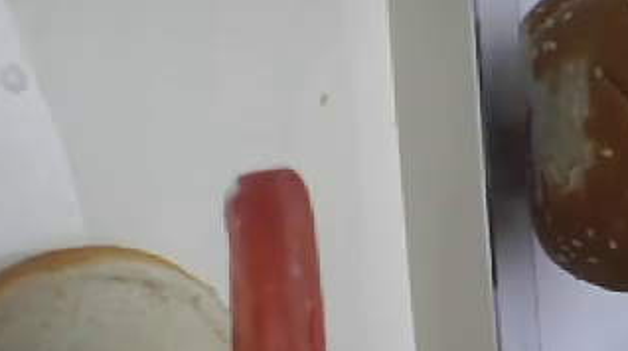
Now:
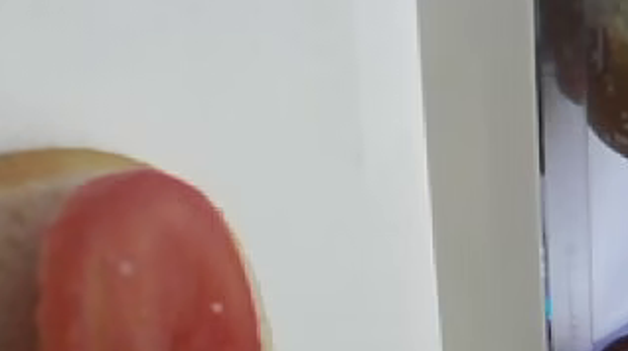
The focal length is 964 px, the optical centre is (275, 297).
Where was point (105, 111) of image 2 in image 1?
[148, 222]
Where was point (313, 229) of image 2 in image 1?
hidden
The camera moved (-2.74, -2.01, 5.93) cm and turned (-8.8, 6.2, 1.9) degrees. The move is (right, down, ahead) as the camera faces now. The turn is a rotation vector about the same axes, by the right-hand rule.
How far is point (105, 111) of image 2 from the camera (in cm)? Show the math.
Same point in image 1: (148, 222)
Lens distortion: small
Without the rotation = (148, 222) rotated by (8.8, -6.2, -1.9) degrees = (30, 73)
Parallax in x = 30 - 105 = -75 px
Pixels from centre = 30 - 275 = -245 px
Depth = (focal length · move right - pixels from centre · move ahead) / parallax = (964 · (-2.74) - (-245) · 5.93) / (-75) = (-2641.36 - (-1452.85)) / (-75) = -1188.51 / (-75) = 15.8 cm
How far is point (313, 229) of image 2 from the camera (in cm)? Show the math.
Same point in image 1: hidden, so can't triangulate
Depth ≈ 19.9 cm
